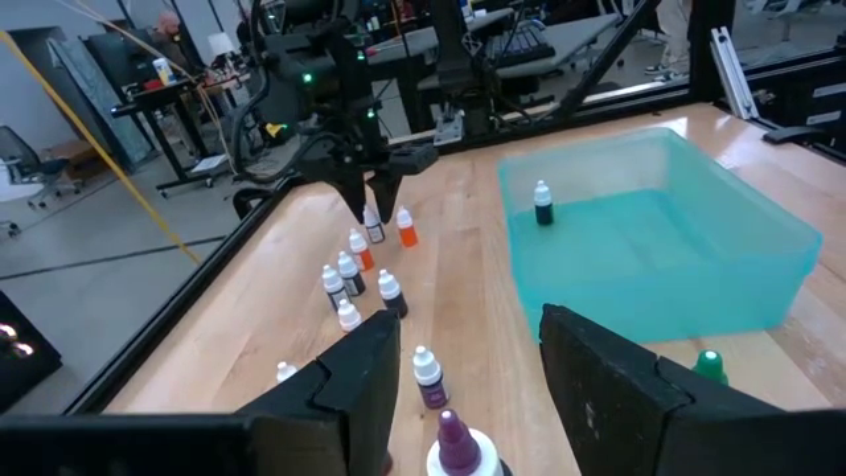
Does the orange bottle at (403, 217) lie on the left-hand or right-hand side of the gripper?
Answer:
Left
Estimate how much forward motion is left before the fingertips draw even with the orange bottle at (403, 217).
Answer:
0.383 m
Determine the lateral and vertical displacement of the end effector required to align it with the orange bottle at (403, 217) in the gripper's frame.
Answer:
Left by 0.038 m and down by 0.088 m
